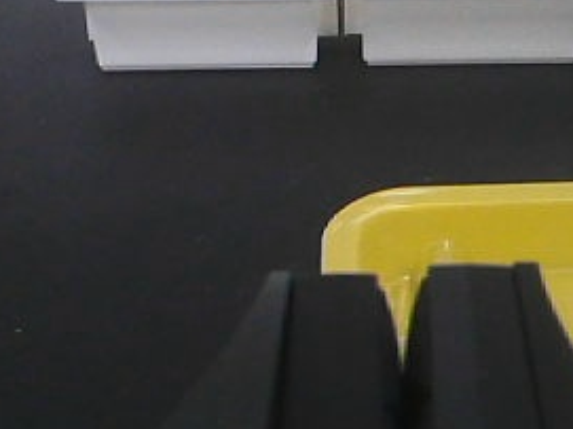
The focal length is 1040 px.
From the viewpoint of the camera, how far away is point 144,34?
23.97 inches

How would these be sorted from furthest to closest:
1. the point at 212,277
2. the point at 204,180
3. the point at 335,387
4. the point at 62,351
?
the point at 204,180 → the point at 212,277 → the point at 62,351 → the point at 335,387

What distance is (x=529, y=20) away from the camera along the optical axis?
0.59m

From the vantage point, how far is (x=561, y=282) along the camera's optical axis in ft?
1.39

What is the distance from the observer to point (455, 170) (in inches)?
20.06

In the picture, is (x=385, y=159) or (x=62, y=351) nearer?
(x=62, y=351)

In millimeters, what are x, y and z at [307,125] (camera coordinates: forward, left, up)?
(557, -11, 47)

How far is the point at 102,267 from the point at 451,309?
1.200 feet

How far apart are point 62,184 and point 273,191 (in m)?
0.10

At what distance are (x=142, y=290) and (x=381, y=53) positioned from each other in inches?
9.52

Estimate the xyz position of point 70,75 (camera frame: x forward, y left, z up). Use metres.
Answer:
(0.627, 0.126, 0.082)

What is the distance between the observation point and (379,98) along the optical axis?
58.1 centimetres

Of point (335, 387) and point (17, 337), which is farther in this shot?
point (17, 337)

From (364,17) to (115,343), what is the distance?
26.6 centimetres

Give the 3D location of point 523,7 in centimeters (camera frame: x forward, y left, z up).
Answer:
(58.4, -13.6, 11.8)

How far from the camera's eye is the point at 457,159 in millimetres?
520

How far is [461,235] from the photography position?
1.397 ft

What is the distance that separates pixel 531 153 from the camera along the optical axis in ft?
1.71

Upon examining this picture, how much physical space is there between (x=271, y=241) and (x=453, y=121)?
0.14 meters

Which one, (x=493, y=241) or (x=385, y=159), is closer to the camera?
(x=493, y=241)

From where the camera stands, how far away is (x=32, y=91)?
60.9 centimetres

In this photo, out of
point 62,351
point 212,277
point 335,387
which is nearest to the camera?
point 335,387
